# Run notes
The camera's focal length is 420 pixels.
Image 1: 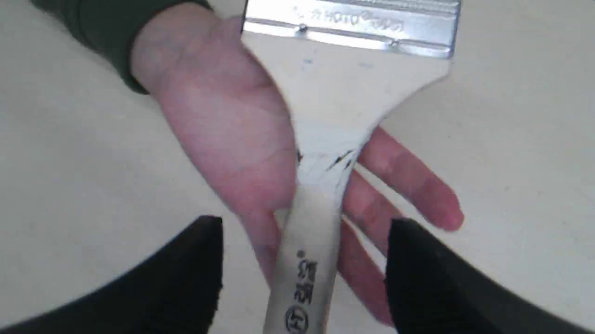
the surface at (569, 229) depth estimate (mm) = 310
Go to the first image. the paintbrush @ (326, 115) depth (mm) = 143
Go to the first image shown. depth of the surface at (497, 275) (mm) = 304
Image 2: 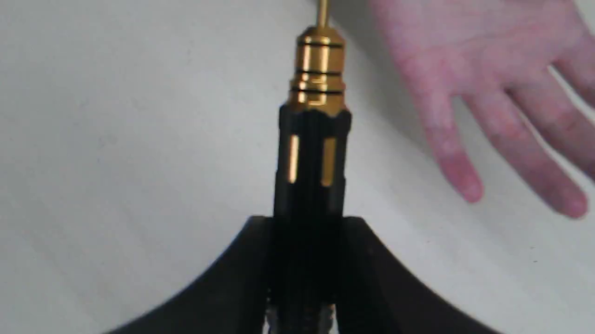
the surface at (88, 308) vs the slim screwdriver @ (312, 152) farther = surface at (88, 308)
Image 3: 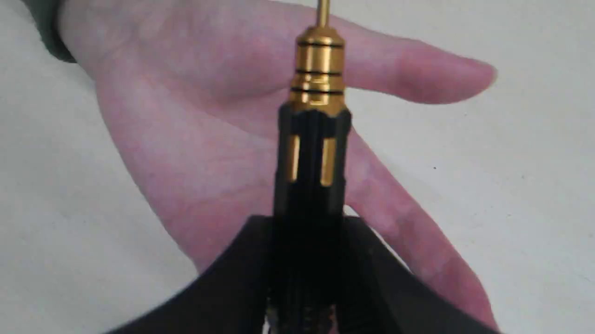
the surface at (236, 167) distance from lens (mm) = 161
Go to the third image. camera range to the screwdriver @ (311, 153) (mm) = 102
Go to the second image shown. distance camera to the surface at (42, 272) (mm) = 283
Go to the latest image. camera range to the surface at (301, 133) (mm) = 102
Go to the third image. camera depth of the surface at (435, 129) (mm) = 285
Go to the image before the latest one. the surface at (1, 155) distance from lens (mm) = 299
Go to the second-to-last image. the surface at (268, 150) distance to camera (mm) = 297
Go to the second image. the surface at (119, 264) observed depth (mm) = 283
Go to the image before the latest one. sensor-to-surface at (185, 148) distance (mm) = 298
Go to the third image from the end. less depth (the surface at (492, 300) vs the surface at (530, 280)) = surface at (492, 300)
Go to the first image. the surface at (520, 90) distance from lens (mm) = 335
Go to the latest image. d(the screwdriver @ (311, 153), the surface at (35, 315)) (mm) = 223
